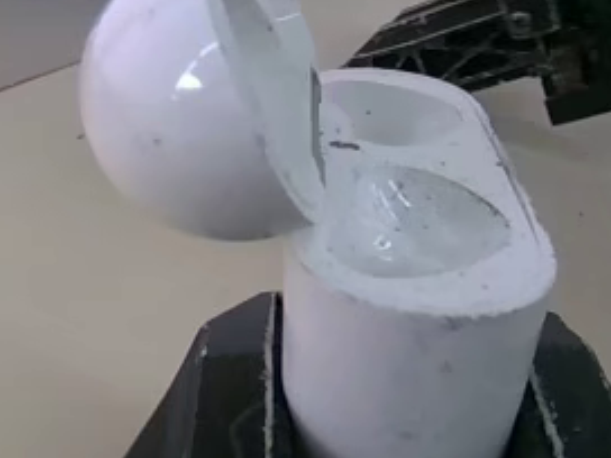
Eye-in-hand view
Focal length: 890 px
Tell me how far into the scene pixel (537, 456) sits, measured from the camera. Report lengths in centimeters.
=> 7 centimeters
Could you estimate how far pixel (275, 402) is from the camera (centimeters)?
=> 7 centimeters
Does the camera see pixel (607, 84) at a greater distance than pixel (205, 176)?
=> yes
How far does the camera sit from the white earbud case @ (400, 376) (centimeters)?
=> 6 centimeters
distance from camera to pixel (277, 382) (centimeters)?
=> 8 centimeters
Find the real distance, not the image one, between pixel (205, 176) and pixel (275, 402). Report lengths in centimeters.
=> 2 centimeters
Please verify whether the lens is less than 3.2 centimeters from pixel (457, 367).
=> no
How far away from the viewer does pixel (475, 409) sit (centimeters)?
=> 7 centimeters
